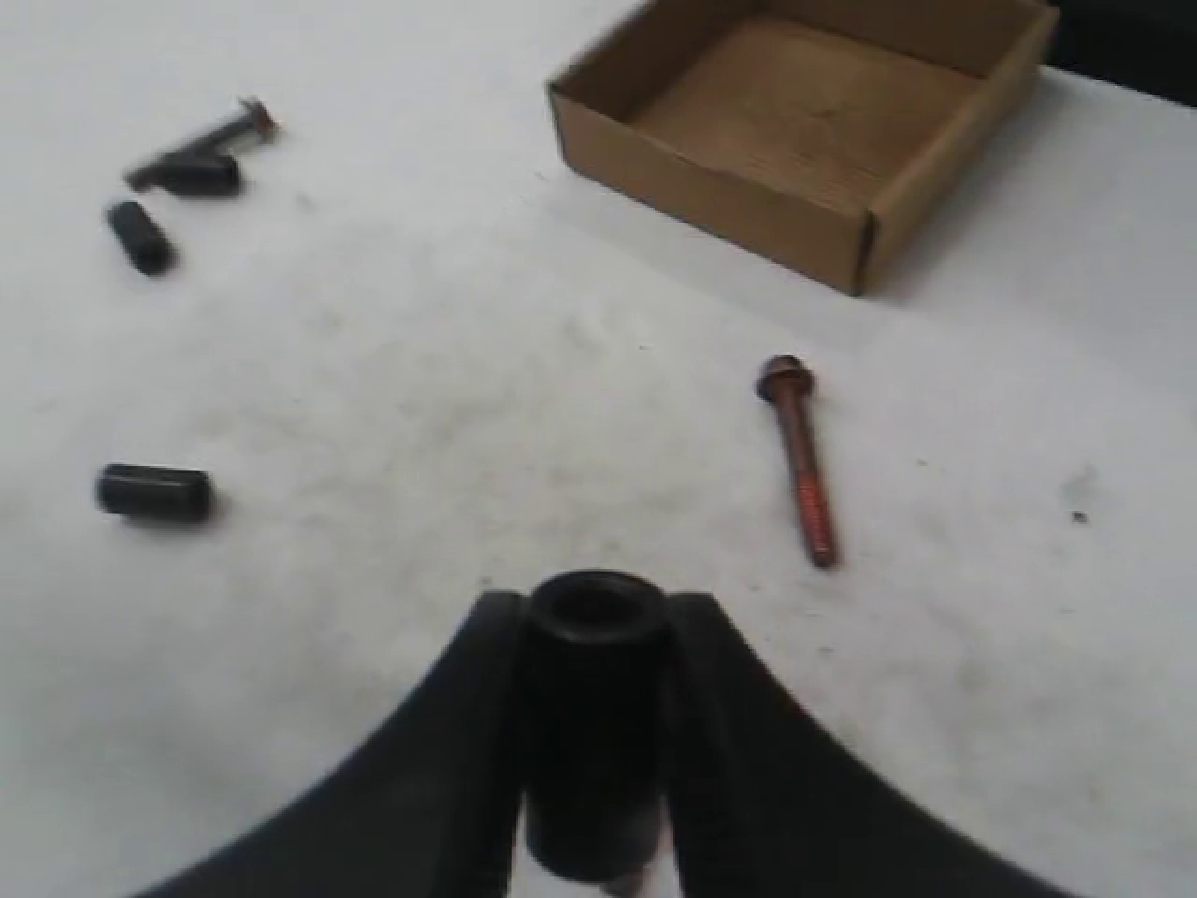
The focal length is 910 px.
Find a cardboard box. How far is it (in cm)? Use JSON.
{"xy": [799, 130], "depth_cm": 41.0}
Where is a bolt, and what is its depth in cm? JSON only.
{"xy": [788, 382], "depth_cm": 31.4}
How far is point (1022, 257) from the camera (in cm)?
35.2
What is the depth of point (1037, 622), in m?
0.264
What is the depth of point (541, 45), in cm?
48.3
